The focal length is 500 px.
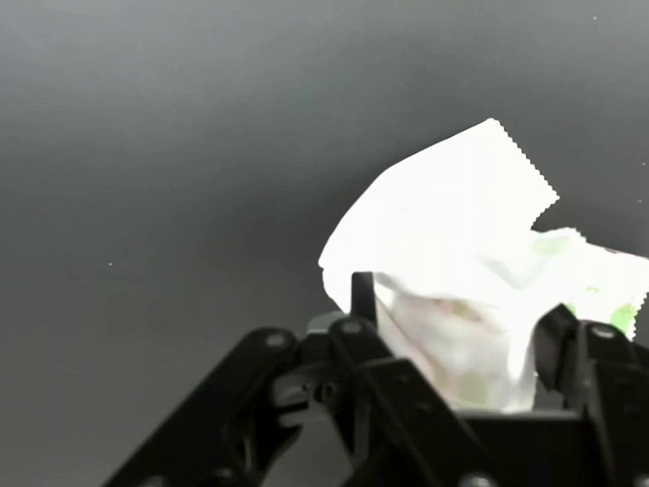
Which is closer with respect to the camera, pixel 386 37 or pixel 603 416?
pixel 603 416

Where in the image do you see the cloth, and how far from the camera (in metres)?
(443, 210), 0.232 metres

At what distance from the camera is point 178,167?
0.250 m

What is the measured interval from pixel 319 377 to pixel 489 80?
166 mm

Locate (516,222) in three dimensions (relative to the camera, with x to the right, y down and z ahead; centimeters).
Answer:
(9.3, -1.0, 23.4)

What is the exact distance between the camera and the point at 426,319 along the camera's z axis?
163 millimetres

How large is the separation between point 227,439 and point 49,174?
0.724 ft

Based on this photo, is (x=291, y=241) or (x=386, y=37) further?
(x=291, y=241)

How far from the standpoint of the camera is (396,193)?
234 mm

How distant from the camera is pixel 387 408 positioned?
88 mm

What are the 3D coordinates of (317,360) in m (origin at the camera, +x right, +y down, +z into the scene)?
(-0.002, 0.028, 0.119)

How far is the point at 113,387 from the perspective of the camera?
0.960ft

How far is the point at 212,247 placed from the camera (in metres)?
0.260

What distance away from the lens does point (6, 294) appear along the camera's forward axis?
283 millimetres

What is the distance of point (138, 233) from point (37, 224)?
53mm

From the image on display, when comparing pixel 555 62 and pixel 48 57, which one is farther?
pixel 48 57

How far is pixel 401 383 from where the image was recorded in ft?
0.308

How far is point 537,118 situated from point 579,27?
4.1 centimetres
